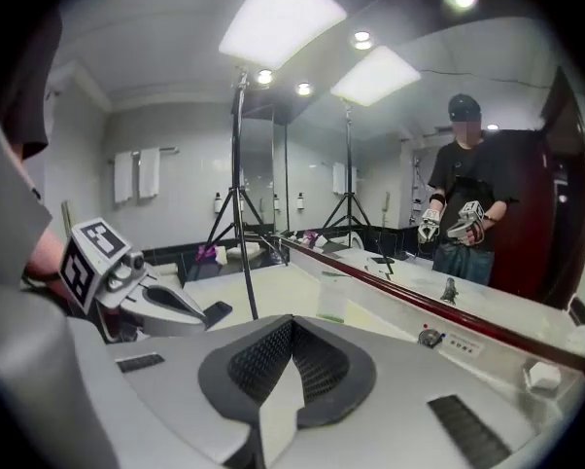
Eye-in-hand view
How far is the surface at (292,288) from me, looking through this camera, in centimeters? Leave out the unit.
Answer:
60.0
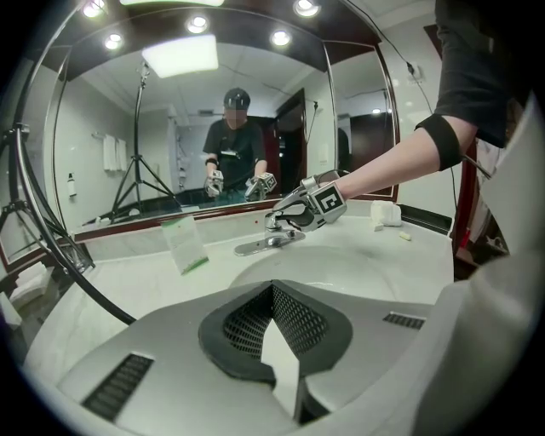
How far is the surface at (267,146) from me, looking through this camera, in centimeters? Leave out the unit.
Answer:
174.1
